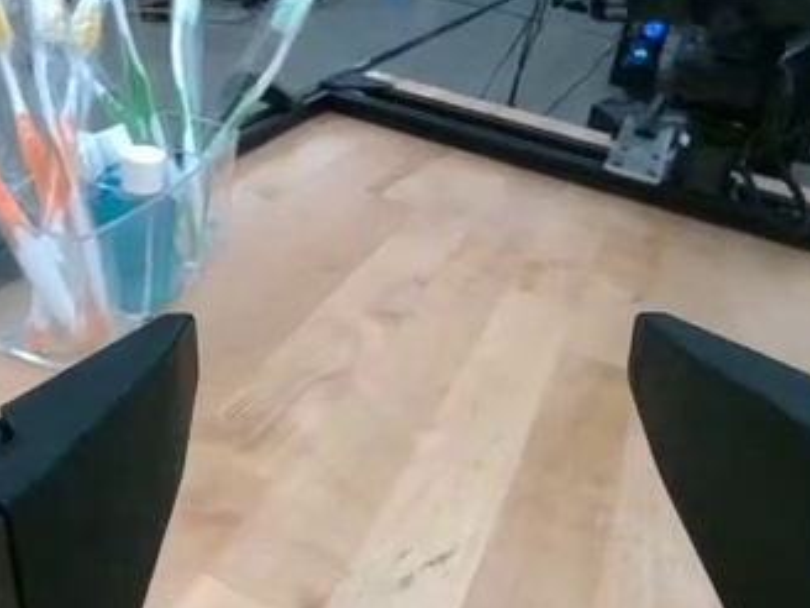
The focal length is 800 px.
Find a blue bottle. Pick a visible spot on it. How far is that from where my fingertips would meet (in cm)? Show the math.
Where the fingertips would meet: at (411, 341), depth ≈ 11.0 cm
Blue bottle: at (137, 208), depth ≈ 41.0 cm
Ahead = object depth - fingertip depth = 41.0 - 11.0 = 30.0 cm
Right of the fingertips ≈ -11.3 cm
Down from the fingertips ≈ -1.5 cm
Distance = √(ahead² + right² + down²) = √(30.0² + (-11.3)² + (-1.5)²) = 32.1 cm
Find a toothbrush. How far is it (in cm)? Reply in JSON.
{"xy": [38, 258], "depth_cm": 38.4}
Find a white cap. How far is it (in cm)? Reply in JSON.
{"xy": [141, 156], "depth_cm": 42.0}
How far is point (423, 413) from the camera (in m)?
0.412
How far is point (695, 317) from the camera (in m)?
0.539
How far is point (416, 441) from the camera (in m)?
0.392
